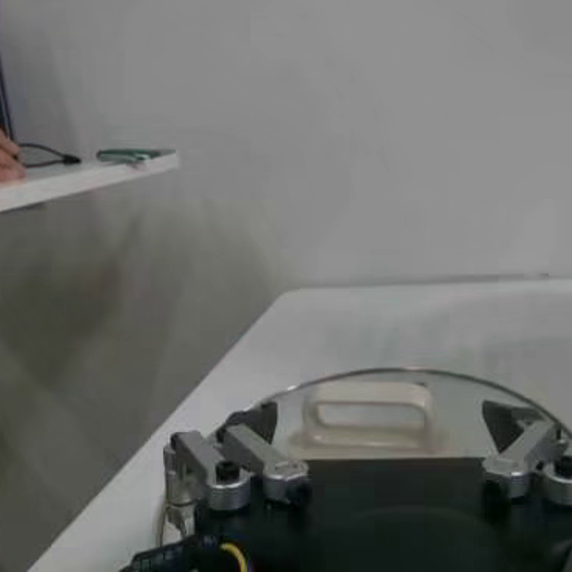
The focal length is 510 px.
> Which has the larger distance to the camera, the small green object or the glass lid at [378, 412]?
It's the small green object.
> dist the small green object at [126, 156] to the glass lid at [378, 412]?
I get 383 millimeters.
